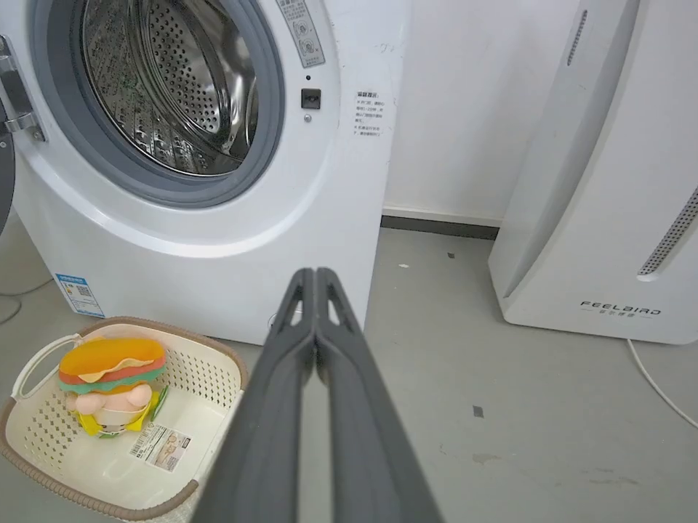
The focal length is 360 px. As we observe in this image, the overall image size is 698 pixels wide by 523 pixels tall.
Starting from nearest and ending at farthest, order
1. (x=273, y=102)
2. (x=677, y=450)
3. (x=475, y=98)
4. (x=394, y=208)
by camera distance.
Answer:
(x=273, y=102) → (x=677, y=450) → (x=475, y=98) → (x=394, y=208)

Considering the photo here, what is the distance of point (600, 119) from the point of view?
21.52 inches

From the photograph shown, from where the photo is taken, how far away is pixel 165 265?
56.9 cm

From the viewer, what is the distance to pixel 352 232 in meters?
0.49

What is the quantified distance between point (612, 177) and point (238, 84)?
705 millimetres

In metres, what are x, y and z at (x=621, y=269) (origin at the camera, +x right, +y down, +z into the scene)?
(0.468, 0.013, 0.661)

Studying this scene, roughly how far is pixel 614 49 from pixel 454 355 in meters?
0.55

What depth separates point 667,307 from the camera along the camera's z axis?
2.317 feet

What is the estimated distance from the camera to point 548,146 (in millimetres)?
661

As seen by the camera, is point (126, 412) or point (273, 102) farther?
point (126, 412)

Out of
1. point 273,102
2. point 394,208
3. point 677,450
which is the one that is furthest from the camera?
point 394,208

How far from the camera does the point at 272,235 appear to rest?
512 millimetres

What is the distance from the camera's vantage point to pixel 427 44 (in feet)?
2.54

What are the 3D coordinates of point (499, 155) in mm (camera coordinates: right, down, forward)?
(360, -258, 906)

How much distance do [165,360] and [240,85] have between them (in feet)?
1.93

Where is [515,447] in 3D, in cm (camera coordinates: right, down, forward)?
(26.5, 29.9, 60.3)

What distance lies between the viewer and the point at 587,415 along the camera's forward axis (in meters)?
0.66

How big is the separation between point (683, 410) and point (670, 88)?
552 millimetres

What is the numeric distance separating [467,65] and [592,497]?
81.5cm

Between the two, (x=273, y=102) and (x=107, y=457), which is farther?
(x=107, y=457)

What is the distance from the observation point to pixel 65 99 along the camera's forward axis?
0.44m

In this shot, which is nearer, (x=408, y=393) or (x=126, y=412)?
(x=126, y=412)

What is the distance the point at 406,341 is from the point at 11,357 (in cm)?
80.4
